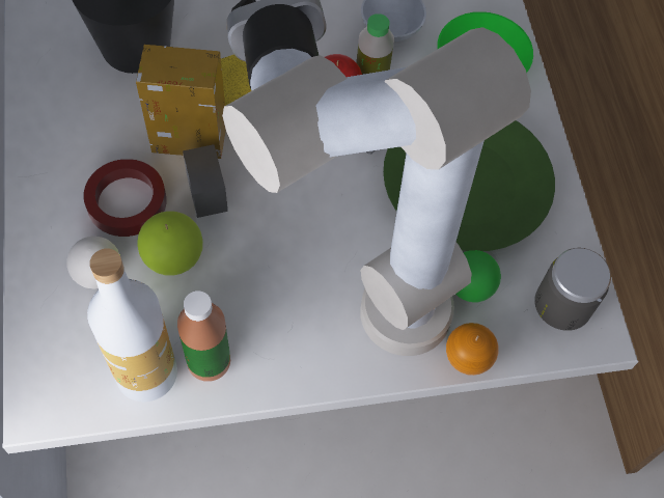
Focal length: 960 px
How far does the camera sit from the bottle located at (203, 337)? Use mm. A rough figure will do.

1069 millimeters.

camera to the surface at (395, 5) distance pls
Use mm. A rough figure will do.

1461 millimeters.

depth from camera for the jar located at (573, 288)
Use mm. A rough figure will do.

1152 millimeters.

